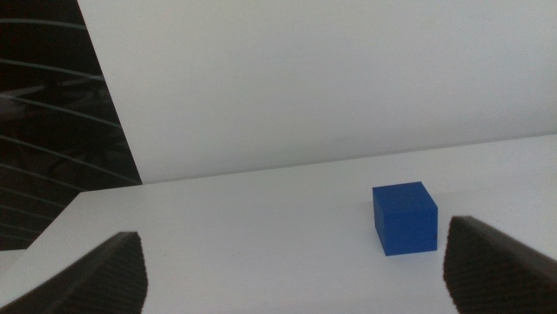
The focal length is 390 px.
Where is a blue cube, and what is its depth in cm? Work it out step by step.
Pixel: (405, 208)
Endpoints: (402, 184), (410, 252)
Span in the image = √((410 − 402)² + (252 − 184)²) = 68 px
Real span ≈ 6.6 cm
Depth = focal length × real span / span in the image = 390 × 6.6 / 68 = 37.9 cm
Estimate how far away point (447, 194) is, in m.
0.471
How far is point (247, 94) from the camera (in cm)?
59.8
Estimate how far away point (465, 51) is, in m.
0.568
